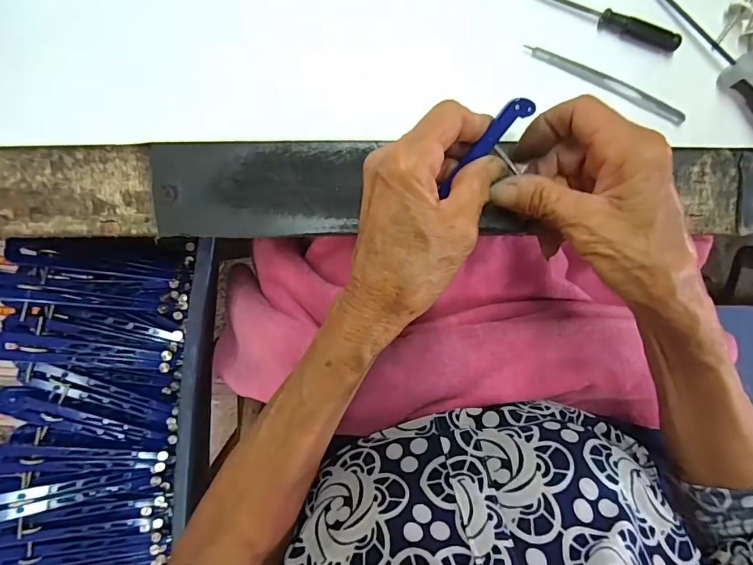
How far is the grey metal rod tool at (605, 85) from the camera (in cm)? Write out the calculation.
Opposite edges: (528, 46), (685, 120)
Physical size parallel to the image plane ≈ 10.6 cm
Size in pixels = √((685 − 528)² + (120 − 46)²) = 174 px
Focal length ≈ 450 px
Depth = focal length × physical size / size in pixels = 450 × 10.6 / 174 = 27.4 cm
